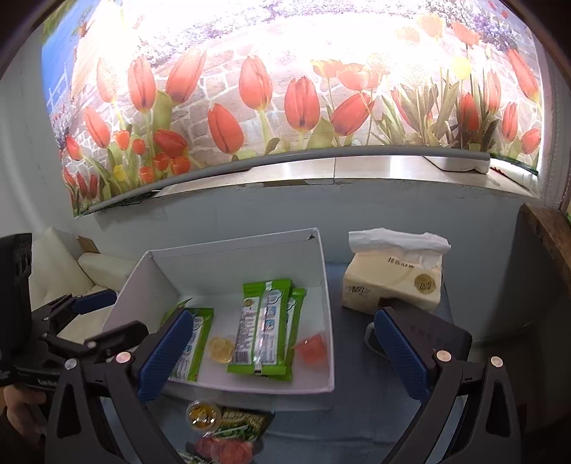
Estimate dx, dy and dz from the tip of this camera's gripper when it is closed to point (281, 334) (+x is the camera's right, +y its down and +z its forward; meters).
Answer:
(-0.002, 0.078, 0.140)

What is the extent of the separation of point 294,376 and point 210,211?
0.405 meters

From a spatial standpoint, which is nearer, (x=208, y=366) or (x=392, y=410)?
(x=392, y=410)

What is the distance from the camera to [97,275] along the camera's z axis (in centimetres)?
83.7

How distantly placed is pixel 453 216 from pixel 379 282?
26.9cm

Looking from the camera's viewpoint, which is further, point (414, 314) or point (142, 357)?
point (414, 314)

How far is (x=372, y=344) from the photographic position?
0.248m

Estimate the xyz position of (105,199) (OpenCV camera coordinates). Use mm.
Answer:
(-529, -140, 489)

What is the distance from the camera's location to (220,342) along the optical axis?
0.946 ft

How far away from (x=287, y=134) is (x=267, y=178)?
111mm

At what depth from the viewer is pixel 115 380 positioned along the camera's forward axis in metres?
0.048

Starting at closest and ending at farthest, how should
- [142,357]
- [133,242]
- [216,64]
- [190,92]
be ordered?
[142,357] → [216,64] → [190,92] → [133,242]

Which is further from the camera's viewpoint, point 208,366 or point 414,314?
point 208,366

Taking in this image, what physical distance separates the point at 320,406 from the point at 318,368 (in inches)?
2.39

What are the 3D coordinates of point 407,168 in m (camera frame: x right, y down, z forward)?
(0.258, -0.160, 0.377)

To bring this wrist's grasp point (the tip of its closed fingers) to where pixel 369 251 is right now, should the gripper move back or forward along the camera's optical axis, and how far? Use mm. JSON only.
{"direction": "forward", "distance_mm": 125}

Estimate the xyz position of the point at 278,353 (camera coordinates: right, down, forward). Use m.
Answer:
(-0.004, 0.132, 0.249)

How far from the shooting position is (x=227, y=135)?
0.357 m

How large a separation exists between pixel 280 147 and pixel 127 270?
757 mm

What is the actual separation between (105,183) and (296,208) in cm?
54.3

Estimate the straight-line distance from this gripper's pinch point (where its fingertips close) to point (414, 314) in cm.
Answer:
17.9

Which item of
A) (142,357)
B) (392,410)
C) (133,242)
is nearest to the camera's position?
(142,357)

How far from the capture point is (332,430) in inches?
7.22

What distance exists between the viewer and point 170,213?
54.4 centimetres

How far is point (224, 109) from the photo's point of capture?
0.322m

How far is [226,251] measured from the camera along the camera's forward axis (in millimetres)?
315

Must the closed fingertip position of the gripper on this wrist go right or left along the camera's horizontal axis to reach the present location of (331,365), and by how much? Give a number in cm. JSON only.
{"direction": "right", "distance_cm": 3.7}
